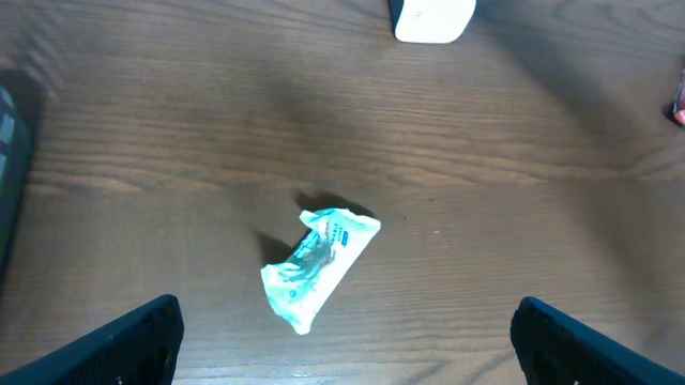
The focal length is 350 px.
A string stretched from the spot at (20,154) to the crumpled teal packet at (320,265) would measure 0.268 m.
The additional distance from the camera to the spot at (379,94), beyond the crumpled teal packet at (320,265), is 0.105 m.
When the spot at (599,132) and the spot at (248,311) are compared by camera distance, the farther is the spot at (599,132).
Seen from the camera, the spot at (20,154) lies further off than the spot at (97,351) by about 0.221 m.
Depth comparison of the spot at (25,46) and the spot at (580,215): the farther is the spot at (580,215).
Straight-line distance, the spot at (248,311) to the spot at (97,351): 0.262 m.
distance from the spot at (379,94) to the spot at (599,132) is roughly 0.311 m
